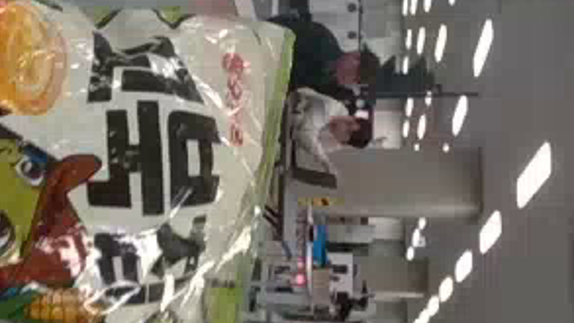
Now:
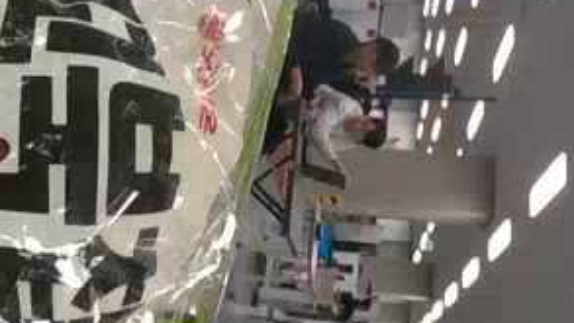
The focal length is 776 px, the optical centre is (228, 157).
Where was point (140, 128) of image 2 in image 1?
[189, 143]
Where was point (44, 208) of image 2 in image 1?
[128, 204]
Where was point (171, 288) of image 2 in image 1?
[216, 261]
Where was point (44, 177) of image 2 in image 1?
[126, 182]
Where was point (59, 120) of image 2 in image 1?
[134, 141]
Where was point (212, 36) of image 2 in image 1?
[234, 70]
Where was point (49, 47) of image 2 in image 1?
[124, 89]
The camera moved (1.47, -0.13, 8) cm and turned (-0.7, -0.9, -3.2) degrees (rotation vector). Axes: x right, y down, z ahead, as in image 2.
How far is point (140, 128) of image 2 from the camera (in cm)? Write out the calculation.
In image 1: (189, 143)
Lens distortion: small
Without the rotation = (189, 143) rotated by (0.7, 0.9, 3.2) degrees = (202, 132)
Disparity in x = 202 − 140 = 62 px
Pixels from centre = 202 − 228 = -26 px
Depth = (focal length × move right − pixels from centre × move ahead) ÷ disparity = (776 × 1.47 − (-26) × 8) ÷ 62 = (1140.72 − (-208)) ÷ 62 = 1348.72 ÷ 62 = 21.8 cm
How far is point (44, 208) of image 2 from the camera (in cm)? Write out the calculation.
In image 1: (128, 204)
Lens distortion: small
Without the rotation = (128, 204) rotated by (0.7, 0.9, 3.2) degrees = (138, 189)
Disparity in x = 138 − 44 = 94 px
Pixels from centre = 138 − 228 = -90 px
Depth = (focal length × move right − pixels from centre × move ahead) ÷ disparity = (776 × 1.47 − (-90) × 8) ÷ 94 = (1140.72 − (-720)) ÷ 94 = 1860.72 ÷ 94 = 19.8 cm
